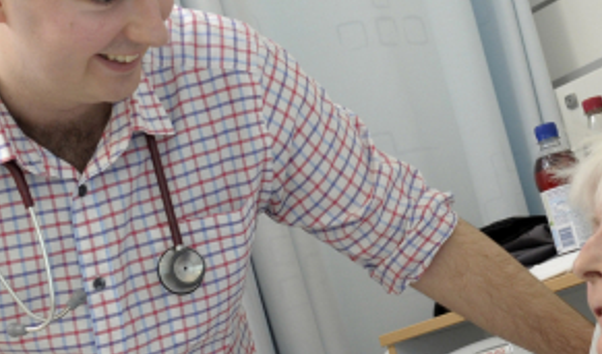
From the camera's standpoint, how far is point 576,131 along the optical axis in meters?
2.48

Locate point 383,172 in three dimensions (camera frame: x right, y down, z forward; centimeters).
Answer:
(11, -1, 155)

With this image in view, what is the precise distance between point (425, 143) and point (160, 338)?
1.15 metres

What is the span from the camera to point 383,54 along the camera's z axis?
8.04 feet

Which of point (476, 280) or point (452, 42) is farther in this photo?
point (452, 42)

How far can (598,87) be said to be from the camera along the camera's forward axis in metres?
2.40

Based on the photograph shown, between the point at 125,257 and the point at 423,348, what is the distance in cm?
68

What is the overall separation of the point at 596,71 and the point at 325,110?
3.42ft

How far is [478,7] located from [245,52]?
118 centimetres

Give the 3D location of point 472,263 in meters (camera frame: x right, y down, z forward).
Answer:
(0.23, 0.12, 1.52)

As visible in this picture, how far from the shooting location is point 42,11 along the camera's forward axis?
132 centimetres

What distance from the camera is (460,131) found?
2.45m

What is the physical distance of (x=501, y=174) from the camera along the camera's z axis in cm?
239

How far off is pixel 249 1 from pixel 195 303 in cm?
103

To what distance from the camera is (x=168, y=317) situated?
143 cm

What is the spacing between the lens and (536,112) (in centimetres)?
245

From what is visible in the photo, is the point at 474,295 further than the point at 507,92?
No

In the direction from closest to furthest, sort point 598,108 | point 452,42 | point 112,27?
point 112,27, point 598,108, point 452,42

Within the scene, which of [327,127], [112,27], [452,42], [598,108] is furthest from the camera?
[452,42]

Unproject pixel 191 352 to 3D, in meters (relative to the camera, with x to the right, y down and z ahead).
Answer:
(-0.14, 0.23, 1.48)

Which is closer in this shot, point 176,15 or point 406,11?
point 176,15

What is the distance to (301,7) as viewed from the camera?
2417 millimetres

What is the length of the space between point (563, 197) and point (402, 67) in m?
0.66
